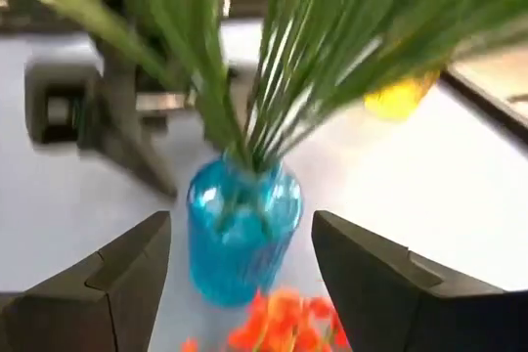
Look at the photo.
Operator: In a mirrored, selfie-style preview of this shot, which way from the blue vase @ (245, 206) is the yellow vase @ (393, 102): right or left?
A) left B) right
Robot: A)
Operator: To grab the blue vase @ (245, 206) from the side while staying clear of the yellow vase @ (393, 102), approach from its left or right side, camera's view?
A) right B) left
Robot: B)
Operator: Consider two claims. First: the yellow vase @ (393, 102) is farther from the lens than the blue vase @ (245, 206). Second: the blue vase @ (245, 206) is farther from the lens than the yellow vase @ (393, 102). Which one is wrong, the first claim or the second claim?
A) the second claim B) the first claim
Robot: A)
